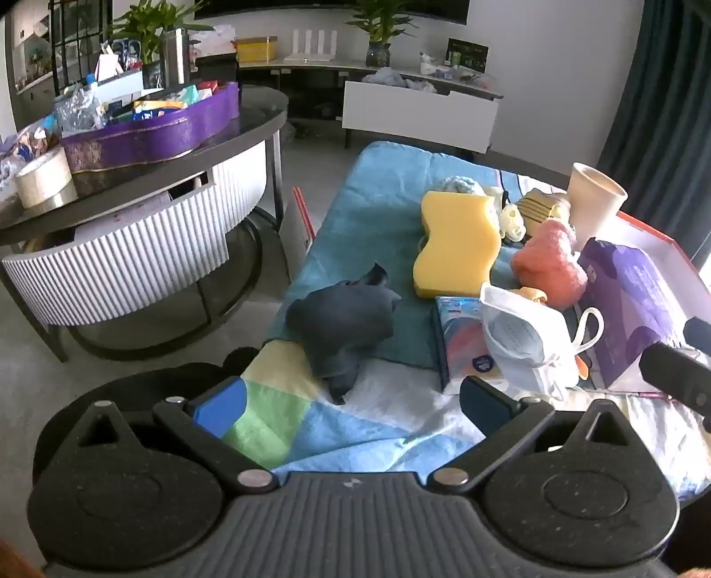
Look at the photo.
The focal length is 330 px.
<question>Report the depth value at the mask at column 520, row 338. (Unit: centimetres) Digits only.</question>
<answer>15.7</answer>
<question>Tell me how far into the scene the dark grey cloth at column 342, row 320 sits, measured from the camera. (Unit: centimetres) Digits only.</question>
<answer>20.2</answer>
<question>Is the flat blue packet at column 458, row 351 nearer than 9 cm to the camera or not? (yes/no)</question>
<answer>no</answer>
<question>what depth is the yellow sponge at column 458, row 245 at
(Unit: centimetres) Digits only.</question>
<answer>25.4</answer>
<question>Say which is more distant from the camera: the point at column 319, row 324 or the point at column 533, row 345.</question>
<answer>point at column 319, row 324</answer>
<question>What distance is the point at column 451, row 110 from the camera at in centimetres? Digits only.</question>
<answer>102.6</answer>
